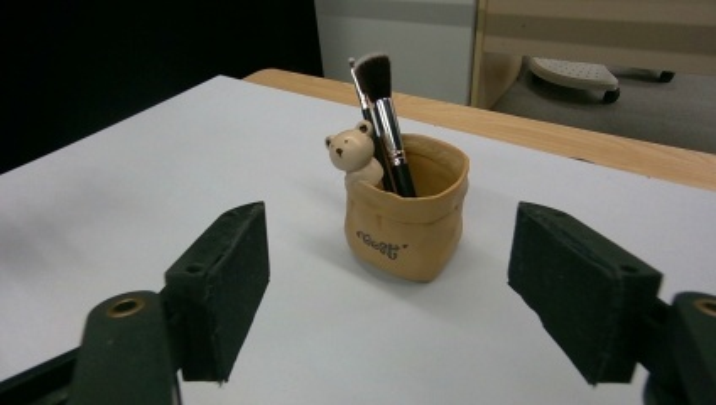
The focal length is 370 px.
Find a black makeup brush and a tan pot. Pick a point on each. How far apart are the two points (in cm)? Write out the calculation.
Black makeup brush: at (374, 63), depth ≈ 24.1 cm
Tan pot: at (404, 232), depth ≈ 22.1 cm
Difference in the image plane ≈ 11.1 cm
Depth difference = 24.1 − 22.1 = 2.0 cm
Straight-line distance = √(difference in the image plane² + depth difference²) = √(11.1² + 2.0²) = 11.3 cm
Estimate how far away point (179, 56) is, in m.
1.142
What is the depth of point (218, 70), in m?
1.263
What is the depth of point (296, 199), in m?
0.338
